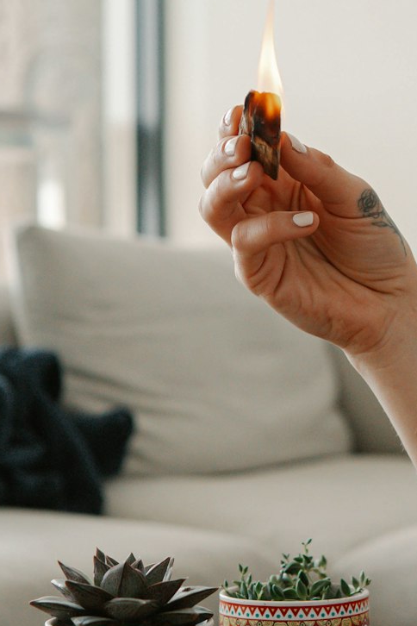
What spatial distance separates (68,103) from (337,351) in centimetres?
106

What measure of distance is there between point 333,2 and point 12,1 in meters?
0.83

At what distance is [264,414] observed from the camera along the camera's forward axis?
2.21 m

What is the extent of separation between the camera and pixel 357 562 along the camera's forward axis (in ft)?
5.27

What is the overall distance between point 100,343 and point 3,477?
1.18 feet

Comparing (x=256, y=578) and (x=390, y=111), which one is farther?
(x=390, y=111)

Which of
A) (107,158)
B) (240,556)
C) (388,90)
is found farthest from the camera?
(107,158)

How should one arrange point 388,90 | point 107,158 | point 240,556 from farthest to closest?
point 107,158
point 388,90
point 240,556

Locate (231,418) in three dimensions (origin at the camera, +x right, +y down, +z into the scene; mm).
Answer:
(37, 169, 2174)

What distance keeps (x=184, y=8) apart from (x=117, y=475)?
1.44 metres

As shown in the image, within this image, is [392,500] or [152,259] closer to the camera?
[392,500]

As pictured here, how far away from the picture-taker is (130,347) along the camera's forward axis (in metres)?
2.15

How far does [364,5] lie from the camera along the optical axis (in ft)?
8.27

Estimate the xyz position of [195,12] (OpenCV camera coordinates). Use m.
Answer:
(-0.03, -0.70, 3.09)

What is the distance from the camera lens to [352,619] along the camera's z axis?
739mm

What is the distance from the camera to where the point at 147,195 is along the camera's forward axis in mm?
3229

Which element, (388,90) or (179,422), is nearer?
(179,422)

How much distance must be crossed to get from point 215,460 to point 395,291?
4.46 feet

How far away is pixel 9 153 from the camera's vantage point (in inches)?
117

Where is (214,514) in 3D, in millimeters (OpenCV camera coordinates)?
(10, 270, 1830)

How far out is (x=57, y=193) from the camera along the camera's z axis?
3.07m

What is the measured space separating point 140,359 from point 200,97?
1.14 m

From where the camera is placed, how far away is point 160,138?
323cm
